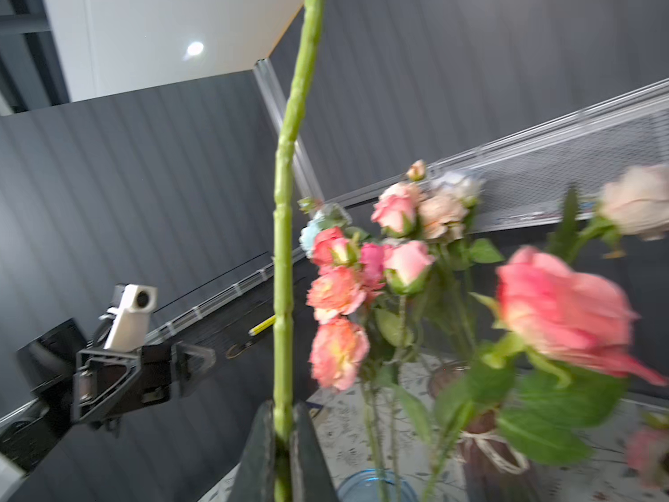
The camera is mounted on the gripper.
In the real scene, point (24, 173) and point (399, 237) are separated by 77 centimetres, point to point.
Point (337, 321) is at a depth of 34 centimetres.
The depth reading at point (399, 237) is 45 centimetres.
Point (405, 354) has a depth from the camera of 35 centimetres.
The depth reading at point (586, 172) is 50 centimetres.
